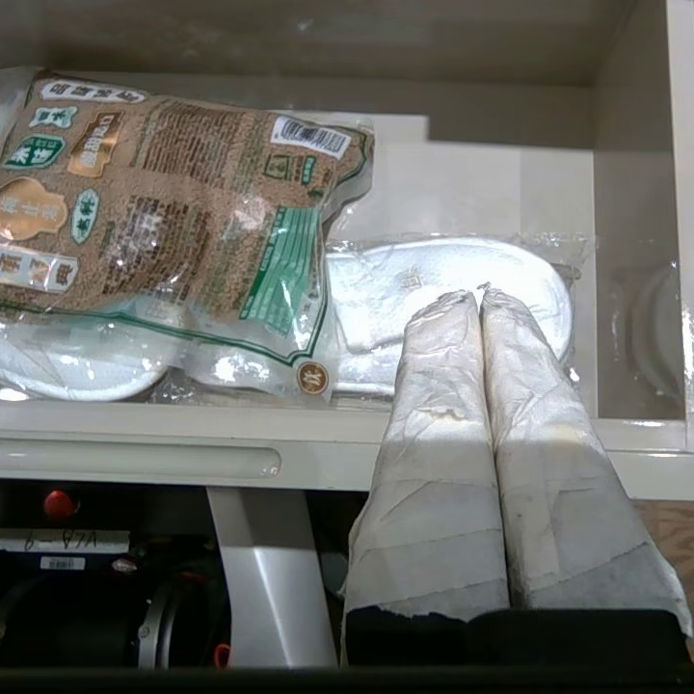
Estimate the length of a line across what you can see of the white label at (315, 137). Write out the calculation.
Physical span ≈ 5.3 cm
Endpoints: (273, 128), (348, 145)
Span in pixels = sqrt((348 - 273)^2 + (145 - 128)^2) = 77 px
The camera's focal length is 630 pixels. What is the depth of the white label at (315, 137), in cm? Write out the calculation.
Depth = focal length * physical span / span in pixels = 630 * 5.3 / 77 = 43.4 cm
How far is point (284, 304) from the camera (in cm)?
39.9
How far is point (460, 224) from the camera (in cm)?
46.6
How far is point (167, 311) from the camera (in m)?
0.39
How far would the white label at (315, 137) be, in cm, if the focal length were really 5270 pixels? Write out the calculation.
Depth = focal length * physical span / span in pixels = 5270 * 5.3 / 77 = 362.7 cm
